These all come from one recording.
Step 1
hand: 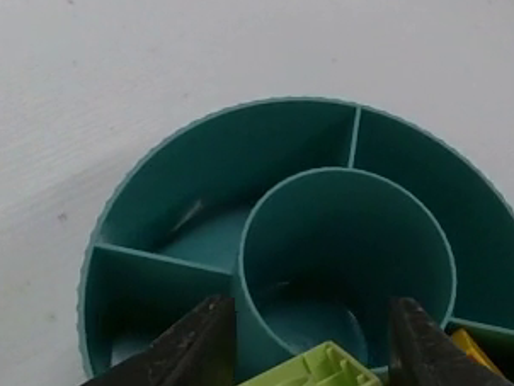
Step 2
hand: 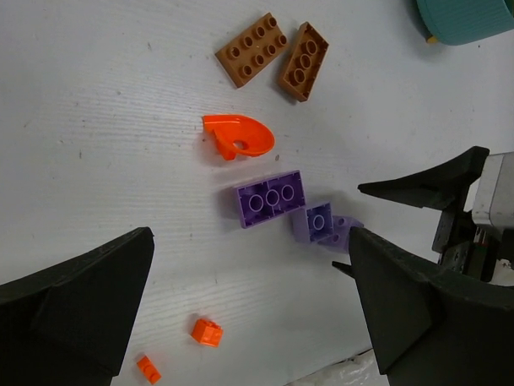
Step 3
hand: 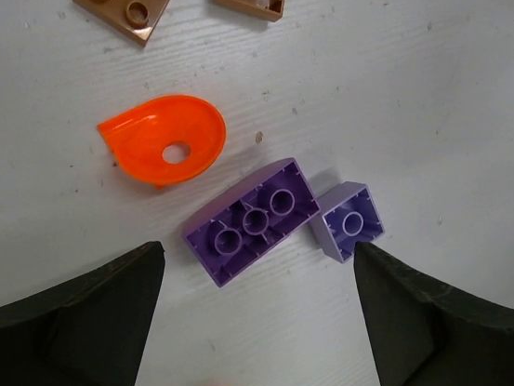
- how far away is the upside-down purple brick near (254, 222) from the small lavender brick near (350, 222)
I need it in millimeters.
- 56 mm
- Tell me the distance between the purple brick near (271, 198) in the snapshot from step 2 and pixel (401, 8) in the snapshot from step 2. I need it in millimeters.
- 308 mm
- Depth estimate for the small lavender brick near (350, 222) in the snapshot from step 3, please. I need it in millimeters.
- 195 mm
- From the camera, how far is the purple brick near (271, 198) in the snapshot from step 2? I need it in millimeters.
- 266 mm
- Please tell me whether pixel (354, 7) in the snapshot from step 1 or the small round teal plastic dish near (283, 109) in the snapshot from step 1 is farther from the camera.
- pixel (354, 7) in the snapshot from step 1
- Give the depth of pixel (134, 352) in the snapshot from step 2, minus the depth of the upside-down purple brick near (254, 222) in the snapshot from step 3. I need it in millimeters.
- 47 mm
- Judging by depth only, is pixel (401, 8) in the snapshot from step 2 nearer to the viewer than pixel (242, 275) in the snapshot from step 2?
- no
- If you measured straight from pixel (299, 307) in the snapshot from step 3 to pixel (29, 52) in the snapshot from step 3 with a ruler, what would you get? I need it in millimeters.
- 181 mm
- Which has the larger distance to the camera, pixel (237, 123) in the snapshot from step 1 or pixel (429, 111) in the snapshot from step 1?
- pixel (429, 111) in the snapshot from step 1
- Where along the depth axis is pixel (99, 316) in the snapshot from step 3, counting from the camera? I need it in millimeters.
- 97 mm
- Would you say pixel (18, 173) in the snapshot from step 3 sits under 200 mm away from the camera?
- yes
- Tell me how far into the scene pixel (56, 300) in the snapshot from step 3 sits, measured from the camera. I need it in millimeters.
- 87 mm
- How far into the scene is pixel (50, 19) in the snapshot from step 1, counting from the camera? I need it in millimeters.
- 363 mm
